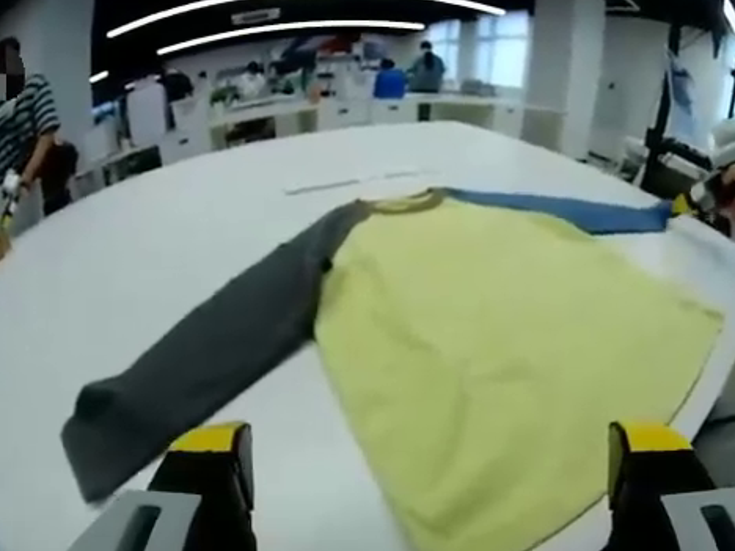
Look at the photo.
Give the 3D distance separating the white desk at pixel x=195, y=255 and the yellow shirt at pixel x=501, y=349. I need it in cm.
It comes to 36.4 centimetres.
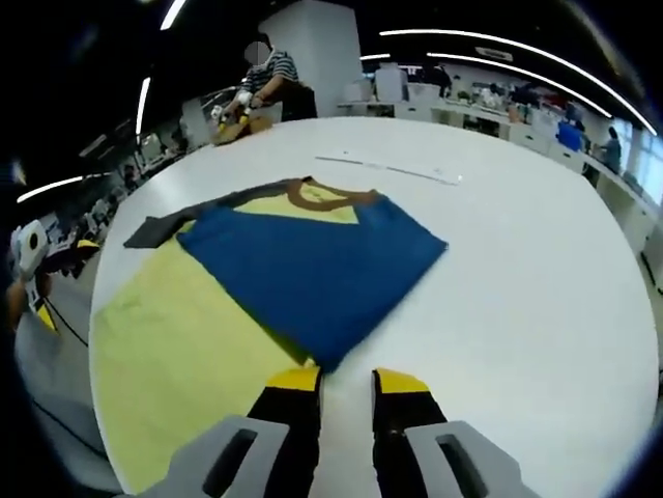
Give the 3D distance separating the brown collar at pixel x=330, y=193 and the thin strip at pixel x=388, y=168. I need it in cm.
It comes to 12.6 centimetres.
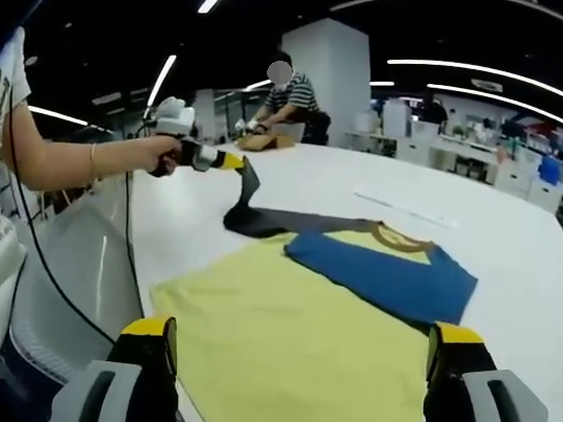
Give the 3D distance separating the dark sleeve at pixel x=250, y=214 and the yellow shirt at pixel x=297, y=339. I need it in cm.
It comes to 34.2 centimetres.
